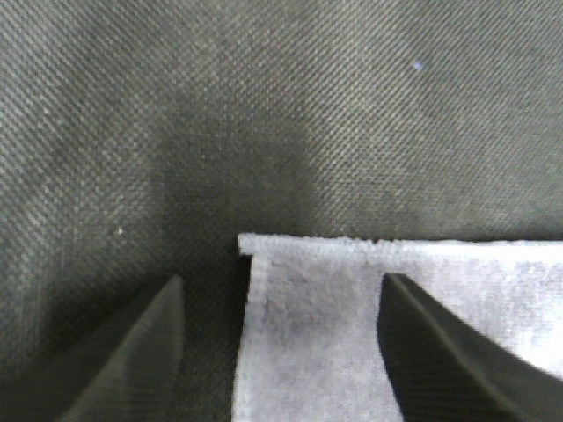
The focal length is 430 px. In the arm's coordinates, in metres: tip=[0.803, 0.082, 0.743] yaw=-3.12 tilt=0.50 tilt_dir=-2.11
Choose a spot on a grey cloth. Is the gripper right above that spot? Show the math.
Grey cloth: pixel (311, 362)
Going straight down, the gripper lands at: (268, 298)
Gap right in the picture ≈ 0.014 m
Gap up in the picture ≈ -0.019 m
Picture right, in the arm's axes = (cos(yaw), sin(yaw)) = (cos(-3.12), sin(-3.12)) = (-1.000, -0.022)
Picture up, in the arm's axes = (-sin(yaw), cos(yaw)) = (0.022, -1.000)
Move = gap right * picture right + gap up * picture up = 0.014 * (-1.000, -0.022) + (-0.019) * (0.022, -1.000) = (-0.014, 0.019) m
Goal = tip + move = (0.803, 0.082) + (-0.014, 0.019) = (0.789, 0.101) m
Distance to move = sqrt((-0.014)^2 + 0.019^2) = 0.024 m
Lined up (within 0.02 m)? 0.024 >= 0.02, so no
